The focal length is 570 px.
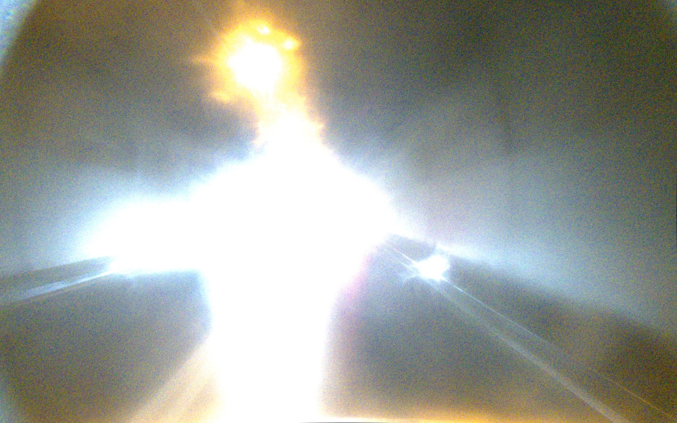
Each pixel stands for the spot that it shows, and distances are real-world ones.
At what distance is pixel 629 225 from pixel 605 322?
4.18ft

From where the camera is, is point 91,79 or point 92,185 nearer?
point 91,79

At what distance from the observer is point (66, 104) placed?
13.4 metres

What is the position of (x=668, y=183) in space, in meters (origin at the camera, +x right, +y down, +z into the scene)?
(3.85, -0.27, 6.77)

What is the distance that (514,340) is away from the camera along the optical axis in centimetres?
687

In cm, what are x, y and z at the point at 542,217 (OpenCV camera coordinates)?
(364, 17, 1044)

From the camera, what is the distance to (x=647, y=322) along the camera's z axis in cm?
680

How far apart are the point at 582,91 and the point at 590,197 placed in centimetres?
156

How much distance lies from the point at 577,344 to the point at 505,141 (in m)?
7.28

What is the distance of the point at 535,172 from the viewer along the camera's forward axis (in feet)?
36.2

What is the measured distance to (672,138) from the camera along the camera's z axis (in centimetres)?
656

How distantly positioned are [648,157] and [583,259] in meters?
2.03

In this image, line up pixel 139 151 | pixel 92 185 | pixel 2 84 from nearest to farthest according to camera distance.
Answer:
1. pixel 2 84
2. pixel 92 185
3. pixel 139 151

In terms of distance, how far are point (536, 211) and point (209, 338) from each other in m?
6.78

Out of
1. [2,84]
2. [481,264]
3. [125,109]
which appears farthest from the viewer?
[125,109]

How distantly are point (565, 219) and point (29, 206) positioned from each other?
1101 centimetres

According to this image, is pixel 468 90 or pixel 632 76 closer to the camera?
pixel 632 76

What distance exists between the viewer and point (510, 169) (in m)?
12.7

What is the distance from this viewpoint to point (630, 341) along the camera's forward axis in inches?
241

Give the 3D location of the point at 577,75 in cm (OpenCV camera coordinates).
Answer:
(361, -195, 881)

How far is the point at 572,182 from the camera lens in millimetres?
9267

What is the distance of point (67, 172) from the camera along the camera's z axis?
13.9 meters

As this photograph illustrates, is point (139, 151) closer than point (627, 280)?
No
